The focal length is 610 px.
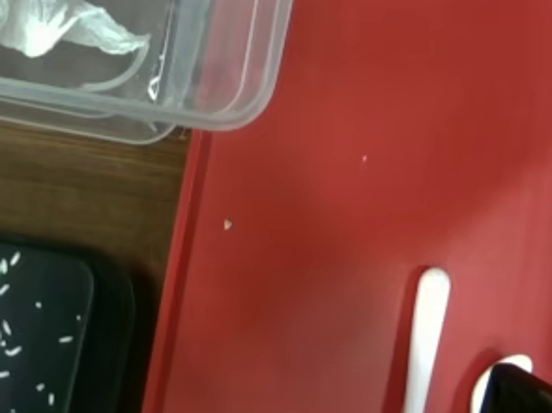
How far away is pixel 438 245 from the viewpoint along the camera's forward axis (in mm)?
370

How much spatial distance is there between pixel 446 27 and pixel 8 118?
0.250 m

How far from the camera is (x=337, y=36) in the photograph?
0.330m

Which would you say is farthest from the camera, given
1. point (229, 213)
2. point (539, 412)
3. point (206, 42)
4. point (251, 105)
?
point (229, 213)

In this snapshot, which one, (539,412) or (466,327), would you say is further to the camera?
(466,327)

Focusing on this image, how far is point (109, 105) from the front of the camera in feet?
0.882

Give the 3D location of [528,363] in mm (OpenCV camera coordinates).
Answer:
(159, 99, 409)

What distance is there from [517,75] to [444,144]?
71 mm

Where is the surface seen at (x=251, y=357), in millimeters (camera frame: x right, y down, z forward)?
(-14, 78, 319)

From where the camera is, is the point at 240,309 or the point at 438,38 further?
the point at 438,38

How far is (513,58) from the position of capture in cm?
38.7

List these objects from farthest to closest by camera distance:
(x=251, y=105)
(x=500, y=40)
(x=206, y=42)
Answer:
(x=500, y=40) > (x=206, y=42) > (x=251, y=105)

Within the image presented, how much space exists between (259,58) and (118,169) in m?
0.113

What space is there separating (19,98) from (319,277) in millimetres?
179

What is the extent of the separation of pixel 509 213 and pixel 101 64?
0.871ft

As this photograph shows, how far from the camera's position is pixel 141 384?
29.3 cm

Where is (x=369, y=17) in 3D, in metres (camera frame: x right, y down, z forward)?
(0.050, -0.104, 0.338)

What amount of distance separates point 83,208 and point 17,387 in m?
0.086

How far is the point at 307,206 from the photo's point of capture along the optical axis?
1.078 ft

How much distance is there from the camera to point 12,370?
0.264m

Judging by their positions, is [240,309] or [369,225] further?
[369,225]

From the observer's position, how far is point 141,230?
0.951 feet

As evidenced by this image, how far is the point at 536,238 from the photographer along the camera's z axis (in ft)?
1.332
